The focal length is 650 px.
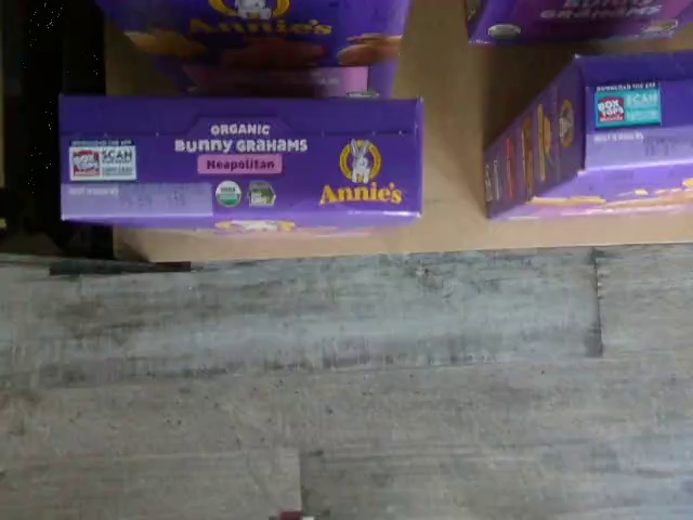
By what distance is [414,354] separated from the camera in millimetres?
513

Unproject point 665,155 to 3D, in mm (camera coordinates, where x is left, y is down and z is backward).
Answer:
(-116, -43, -246)

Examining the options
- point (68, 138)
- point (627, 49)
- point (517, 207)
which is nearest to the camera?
point (68, 138)

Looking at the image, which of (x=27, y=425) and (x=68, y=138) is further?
(x=27, y=425)

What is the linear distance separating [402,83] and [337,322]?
0.188 m

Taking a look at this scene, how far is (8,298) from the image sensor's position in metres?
0.523

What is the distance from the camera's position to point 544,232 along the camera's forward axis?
1.464ft

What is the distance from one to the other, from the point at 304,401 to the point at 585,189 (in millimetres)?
301

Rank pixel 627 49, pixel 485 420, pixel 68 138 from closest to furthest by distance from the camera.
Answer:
1. pixel 68 138
2. pixel 627 49
3. pixel 485 420

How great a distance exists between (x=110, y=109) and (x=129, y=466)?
1.164 feet

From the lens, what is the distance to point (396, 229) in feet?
1.469

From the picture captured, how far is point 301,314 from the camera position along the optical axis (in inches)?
20.37

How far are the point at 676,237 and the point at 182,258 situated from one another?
337 mm

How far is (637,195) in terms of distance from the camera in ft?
1.022

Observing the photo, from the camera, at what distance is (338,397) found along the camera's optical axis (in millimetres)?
514

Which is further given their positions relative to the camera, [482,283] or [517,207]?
[482,283]

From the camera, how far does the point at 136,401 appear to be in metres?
0.518

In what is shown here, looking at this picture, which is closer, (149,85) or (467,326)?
(149,85)

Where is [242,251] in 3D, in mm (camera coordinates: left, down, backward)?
(78, -14, -449)

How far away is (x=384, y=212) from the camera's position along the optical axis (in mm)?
248

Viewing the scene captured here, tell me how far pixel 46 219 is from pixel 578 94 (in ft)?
0.953

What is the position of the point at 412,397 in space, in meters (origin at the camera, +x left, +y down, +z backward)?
(-0.044, 0.098, -0.512)

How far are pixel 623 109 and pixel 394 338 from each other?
30.0 cm
